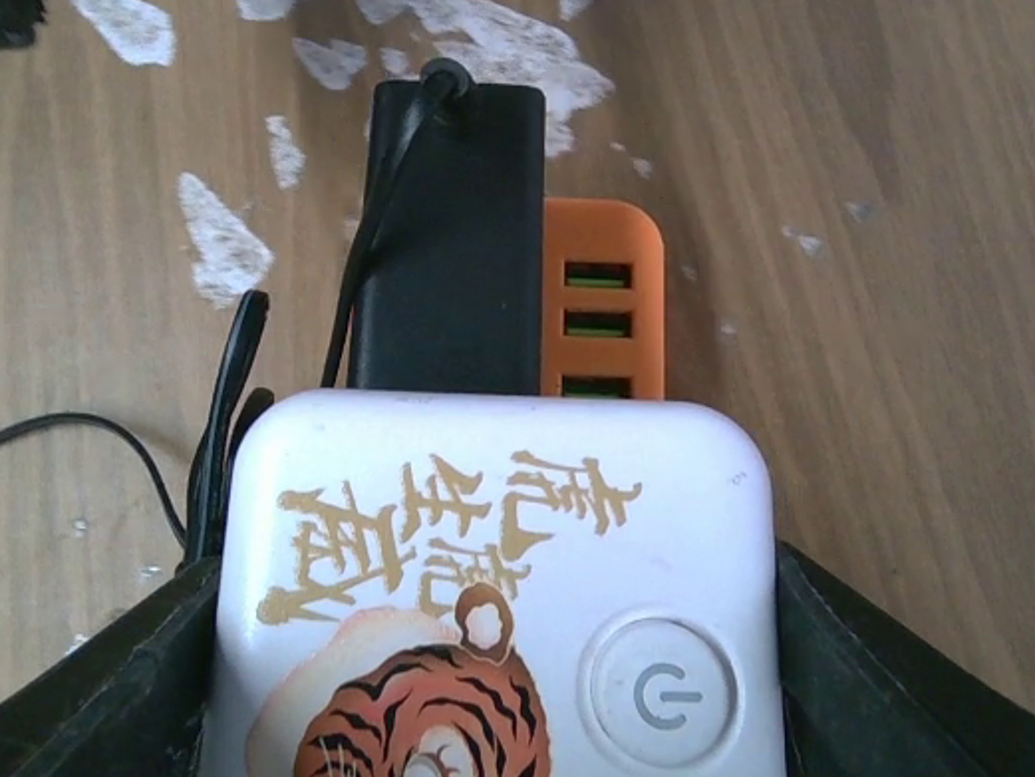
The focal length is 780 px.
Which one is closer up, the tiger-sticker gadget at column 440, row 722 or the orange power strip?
tiger-sticker gadget

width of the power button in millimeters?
14

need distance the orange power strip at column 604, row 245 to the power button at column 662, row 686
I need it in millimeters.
88

